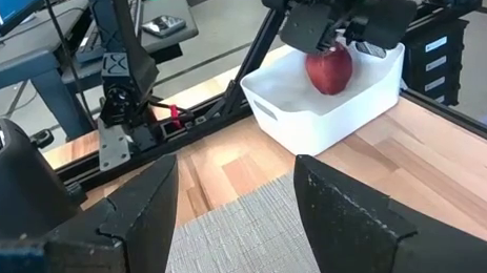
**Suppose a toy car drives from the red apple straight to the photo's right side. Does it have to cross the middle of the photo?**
no

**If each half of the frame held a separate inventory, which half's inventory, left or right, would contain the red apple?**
right

